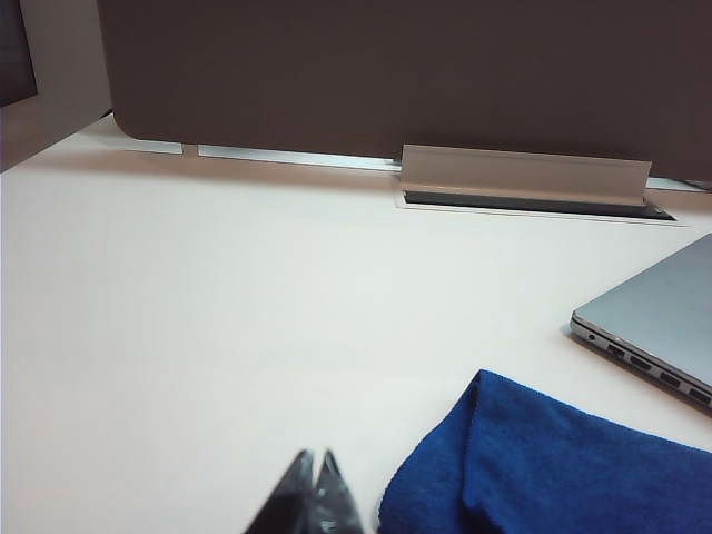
| the laptop along-axis offset from the jaw tips | 282 millimetres. |
| side shift to align with the blue rag | Right: 93 millimetres. |
| fingers to the blue rag forward along the gripper's pointing direction | 132 millimetres. |
| TCP lateral offset to the laptop | Right: 242 millimetres. |
